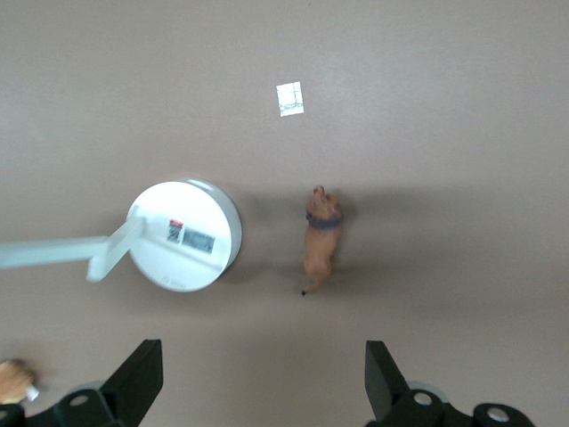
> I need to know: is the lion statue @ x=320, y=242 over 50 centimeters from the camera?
No.
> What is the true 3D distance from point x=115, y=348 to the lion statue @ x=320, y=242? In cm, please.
32.1 centimeters.
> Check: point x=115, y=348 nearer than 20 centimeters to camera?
No.
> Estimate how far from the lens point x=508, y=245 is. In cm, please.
33.8 centimeters.
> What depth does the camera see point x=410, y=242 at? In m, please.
0.354 meters.
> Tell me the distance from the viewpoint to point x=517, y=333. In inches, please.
14.0 inches.
